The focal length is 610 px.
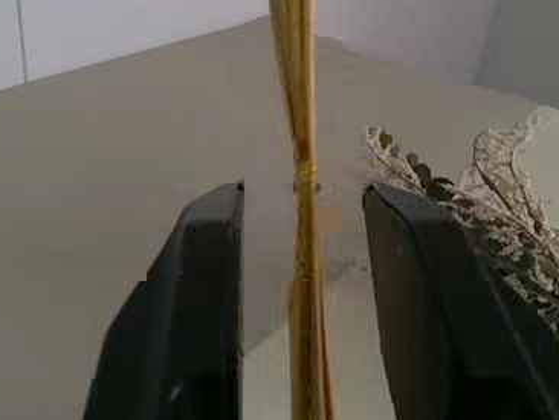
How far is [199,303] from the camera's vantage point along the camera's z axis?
6.9cm

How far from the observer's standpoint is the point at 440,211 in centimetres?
8.4

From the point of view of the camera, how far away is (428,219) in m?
0.082

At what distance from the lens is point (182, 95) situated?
62.3 centimetres

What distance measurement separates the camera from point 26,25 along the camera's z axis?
56.7 centimetres

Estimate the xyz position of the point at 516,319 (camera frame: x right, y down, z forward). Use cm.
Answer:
(2.6, 1.2, 7.0)

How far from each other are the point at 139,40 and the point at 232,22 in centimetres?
16.4

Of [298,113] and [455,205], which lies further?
[455,205]

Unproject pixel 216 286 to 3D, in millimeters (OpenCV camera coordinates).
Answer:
(-7, 9, 71)

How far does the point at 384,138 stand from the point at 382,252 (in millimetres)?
330

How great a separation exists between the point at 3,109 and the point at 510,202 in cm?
45.0

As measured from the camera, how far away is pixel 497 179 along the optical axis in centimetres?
35.8

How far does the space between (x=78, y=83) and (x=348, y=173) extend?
31.2 cm

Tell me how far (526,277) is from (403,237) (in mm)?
273

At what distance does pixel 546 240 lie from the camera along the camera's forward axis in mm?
336

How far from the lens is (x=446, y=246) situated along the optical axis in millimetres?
77

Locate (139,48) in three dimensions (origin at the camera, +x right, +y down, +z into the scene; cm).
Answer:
(-16.6, -19.3, 69.5)

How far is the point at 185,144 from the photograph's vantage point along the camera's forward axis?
0.528 meters

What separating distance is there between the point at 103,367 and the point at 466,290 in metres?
0.042
